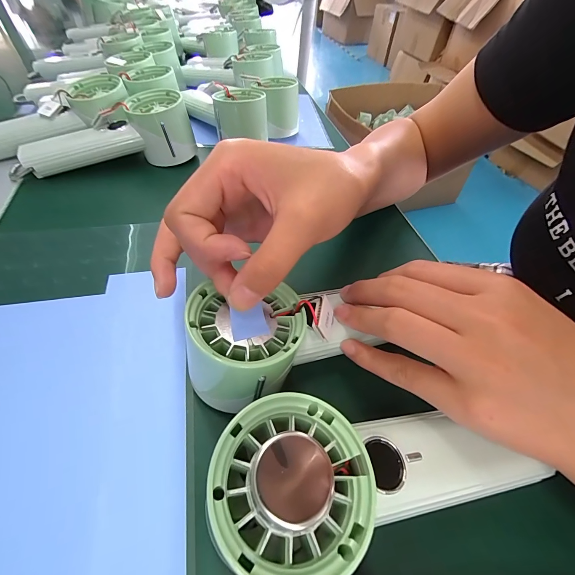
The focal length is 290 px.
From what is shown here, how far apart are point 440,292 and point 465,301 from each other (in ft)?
0.037

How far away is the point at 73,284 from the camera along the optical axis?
0.765 ft

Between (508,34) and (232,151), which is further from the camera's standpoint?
(508,34)

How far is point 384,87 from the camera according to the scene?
5.039ft

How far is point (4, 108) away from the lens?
100.4 cm

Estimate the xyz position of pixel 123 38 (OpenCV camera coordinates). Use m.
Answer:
(-0.262, -0.398, 0.470)

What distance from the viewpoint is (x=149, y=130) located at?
0.313 meters

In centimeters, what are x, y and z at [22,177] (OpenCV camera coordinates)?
(-27.4, -11.4, 30.4)

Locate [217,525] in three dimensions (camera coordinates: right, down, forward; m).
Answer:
(-0.024, 0.081, 0.100)

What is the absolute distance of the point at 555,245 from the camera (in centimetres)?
20.6

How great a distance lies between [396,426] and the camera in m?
0.150

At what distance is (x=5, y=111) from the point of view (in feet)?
3.308

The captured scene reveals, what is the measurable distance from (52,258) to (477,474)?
332mm

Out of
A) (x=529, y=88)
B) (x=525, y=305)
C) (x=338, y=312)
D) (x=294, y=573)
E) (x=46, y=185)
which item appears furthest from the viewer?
(x=46, y=185)

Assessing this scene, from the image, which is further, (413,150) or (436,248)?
(436,248)

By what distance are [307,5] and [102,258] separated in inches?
41.42

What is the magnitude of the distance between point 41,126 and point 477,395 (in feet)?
1.525

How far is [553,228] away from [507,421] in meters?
0.155

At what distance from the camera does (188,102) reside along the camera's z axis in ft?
1.359

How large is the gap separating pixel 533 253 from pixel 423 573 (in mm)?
229

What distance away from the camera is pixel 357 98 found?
4.885ft

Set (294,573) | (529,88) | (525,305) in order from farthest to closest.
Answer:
(529,88) > (525,305) > (294,573)

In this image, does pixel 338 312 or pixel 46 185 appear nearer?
pixel 338 312
